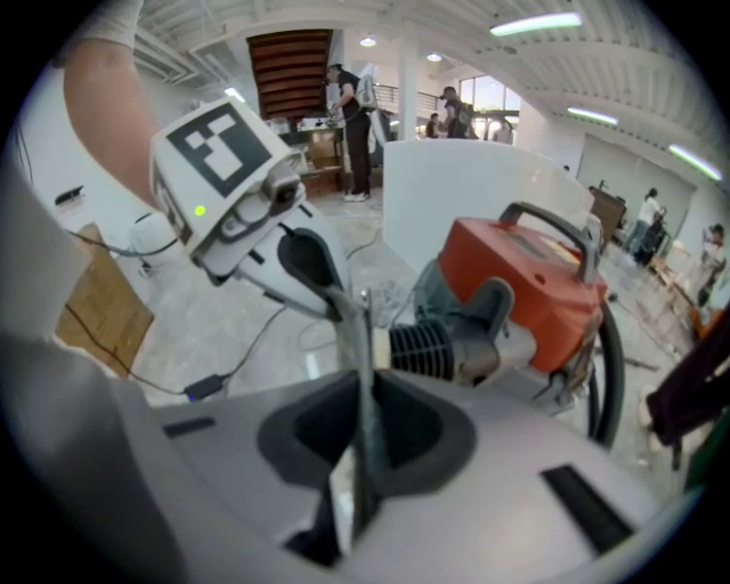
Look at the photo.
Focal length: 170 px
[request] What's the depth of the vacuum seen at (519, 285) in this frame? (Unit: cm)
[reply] Roughly 11.0cm.
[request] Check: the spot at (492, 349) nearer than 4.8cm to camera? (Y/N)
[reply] N
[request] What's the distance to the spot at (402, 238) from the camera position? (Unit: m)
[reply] Roughly 0.877m from the viewpoint.
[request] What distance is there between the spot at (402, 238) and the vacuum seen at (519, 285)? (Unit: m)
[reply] I'd say 0.810m.
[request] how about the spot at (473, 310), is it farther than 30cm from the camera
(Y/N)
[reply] N
